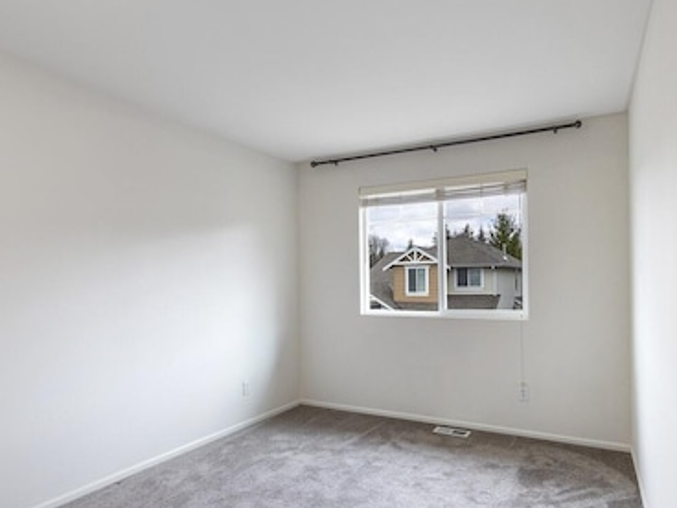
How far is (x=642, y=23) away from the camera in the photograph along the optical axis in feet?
7.14

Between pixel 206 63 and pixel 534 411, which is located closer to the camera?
pixel 206 63

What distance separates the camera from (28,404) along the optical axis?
2511 millimetres

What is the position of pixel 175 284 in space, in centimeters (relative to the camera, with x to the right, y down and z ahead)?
(-117, 23, 342)

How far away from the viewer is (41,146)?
2.68 m

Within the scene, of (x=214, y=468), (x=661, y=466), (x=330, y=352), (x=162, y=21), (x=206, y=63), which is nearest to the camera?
(x=661, y=466)

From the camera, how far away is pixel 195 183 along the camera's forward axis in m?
3.62

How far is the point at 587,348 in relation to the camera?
336 cm

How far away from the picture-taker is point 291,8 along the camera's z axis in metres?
2.08

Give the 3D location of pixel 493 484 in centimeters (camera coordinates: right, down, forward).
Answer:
(94, 140, 272)

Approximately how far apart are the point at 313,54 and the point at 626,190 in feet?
7.70

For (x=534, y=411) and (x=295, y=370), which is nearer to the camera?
(x=534, y=411)

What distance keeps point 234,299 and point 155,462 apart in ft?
4.45

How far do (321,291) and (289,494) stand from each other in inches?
83.9

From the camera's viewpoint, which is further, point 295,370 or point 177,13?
point 295,370

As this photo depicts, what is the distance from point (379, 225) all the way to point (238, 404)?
202cm

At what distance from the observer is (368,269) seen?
4.41 metres

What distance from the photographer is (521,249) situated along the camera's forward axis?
12.2 ft

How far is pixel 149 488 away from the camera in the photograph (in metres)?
2.78

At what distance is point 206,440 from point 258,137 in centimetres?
242

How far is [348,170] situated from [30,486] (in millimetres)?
3315

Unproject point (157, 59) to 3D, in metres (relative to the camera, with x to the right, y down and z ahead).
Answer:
(-0.95, -1.01, 2.58)

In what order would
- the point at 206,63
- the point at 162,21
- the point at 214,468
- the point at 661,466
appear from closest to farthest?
the point at 661,466 → the point at 162,21 → the point at 206,63 → the point at 214,468
